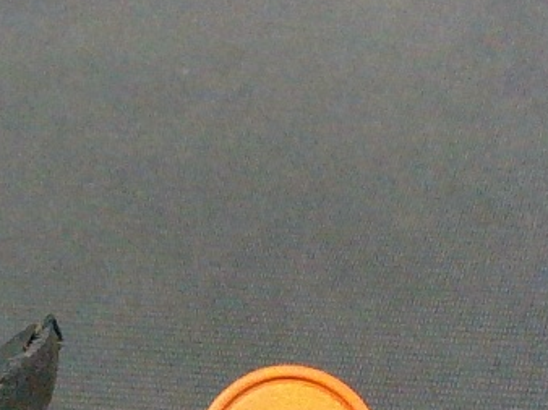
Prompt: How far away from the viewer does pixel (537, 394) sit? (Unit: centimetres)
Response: 24 cm

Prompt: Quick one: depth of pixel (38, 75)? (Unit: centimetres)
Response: 37 cm

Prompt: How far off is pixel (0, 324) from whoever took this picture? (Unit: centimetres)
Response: 27 cm

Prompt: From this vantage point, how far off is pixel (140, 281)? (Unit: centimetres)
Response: 28 cm

